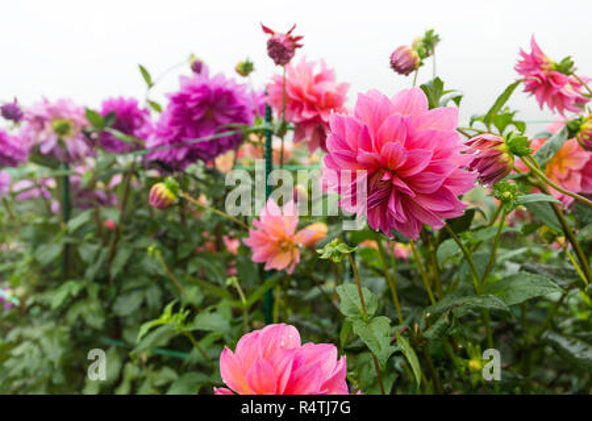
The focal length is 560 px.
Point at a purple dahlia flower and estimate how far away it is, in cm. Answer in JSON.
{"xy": [201, 120], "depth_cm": 92.3}
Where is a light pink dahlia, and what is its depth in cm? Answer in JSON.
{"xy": [399, 162], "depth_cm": 49.7}
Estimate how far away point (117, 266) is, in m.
0.99
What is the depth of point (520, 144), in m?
0.53
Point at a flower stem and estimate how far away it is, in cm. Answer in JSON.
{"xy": [390, 280], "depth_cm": 64.5}
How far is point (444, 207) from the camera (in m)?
0.50
